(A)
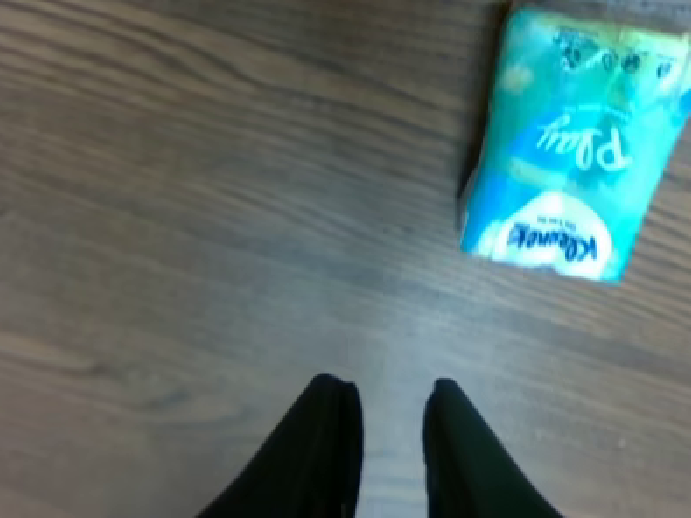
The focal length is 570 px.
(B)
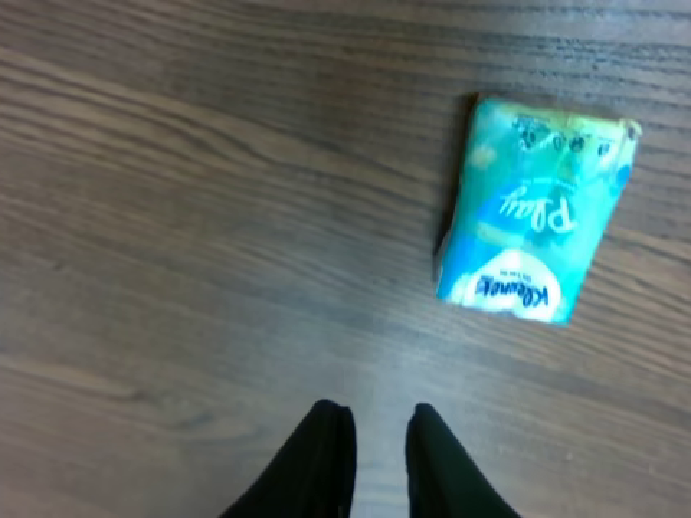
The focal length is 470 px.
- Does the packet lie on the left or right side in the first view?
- right
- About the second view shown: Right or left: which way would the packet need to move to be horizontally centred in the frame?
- left
